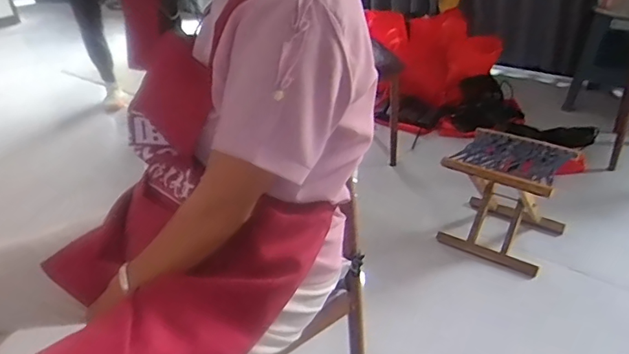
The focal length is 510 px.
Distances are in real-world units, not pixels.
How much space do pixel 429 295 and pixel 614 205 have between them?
0.807 m

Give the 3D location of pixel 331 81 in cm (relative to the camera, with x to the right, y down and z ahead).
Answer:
(2.0, -11.3, 60.8)

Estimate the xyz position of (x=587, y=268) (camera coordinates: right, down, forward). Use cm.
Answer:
(86.6, 29.0, 160.1)

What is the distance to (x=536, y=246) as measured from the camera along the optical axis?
1.624 m

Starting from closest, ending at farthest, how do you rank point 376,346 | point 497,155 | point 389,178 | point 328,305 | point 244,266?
point 244,266
point 328,305
point 376,346
point 497,155
point 389,178

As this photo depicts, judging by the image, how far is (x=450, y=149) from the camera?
2.328 metres

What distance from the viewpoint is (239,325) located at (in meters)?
0.660

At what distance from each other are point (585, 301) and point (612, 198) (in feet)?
1.814

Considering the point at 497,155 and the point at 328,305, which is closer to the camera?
the point at 328,305

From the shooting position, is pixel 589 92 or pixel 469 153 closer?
pixel 469 153

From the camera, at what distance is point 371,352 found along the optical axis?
1.305 meters

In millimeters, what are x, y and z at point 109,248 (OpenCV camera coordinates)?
(-307, 107, 771)

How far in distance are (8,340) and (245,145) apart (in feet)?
1.718

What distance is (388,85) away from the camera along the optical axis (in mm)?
2335

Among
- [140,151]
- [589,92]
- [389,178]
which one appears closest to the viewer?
[140,151]

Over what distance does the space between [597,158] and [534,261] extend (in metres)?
0.743

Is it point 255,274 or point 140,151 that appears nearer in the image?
point 255,274

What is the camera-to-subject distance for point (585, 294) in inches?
55.75

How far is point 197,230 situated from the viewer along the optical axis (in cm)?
64.5

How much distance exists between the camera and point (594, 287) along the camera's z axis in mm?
1439

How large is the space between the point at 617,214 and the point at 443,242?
61.1 cm

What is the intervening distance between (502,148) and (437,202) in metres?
0.368

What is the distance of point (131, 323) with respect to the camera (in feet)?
1.986
